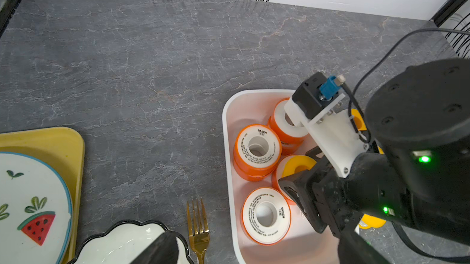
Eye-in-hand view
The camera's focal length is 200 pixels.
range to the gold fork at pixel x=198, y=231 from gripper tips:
21.6 cm
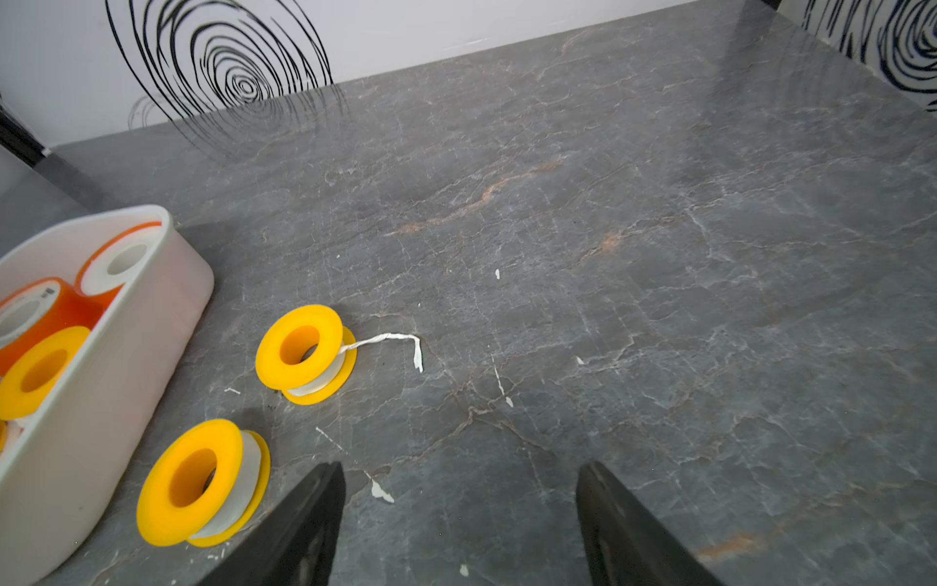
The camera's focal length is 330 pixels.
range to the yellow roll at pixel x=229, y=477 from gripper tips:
15.0 cm
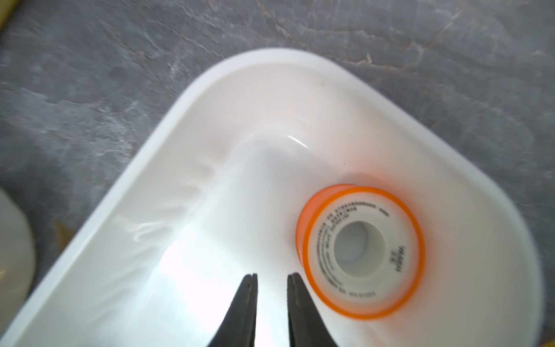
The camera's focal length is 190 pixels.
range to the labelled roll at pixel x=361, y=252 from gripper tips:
6.7 cm
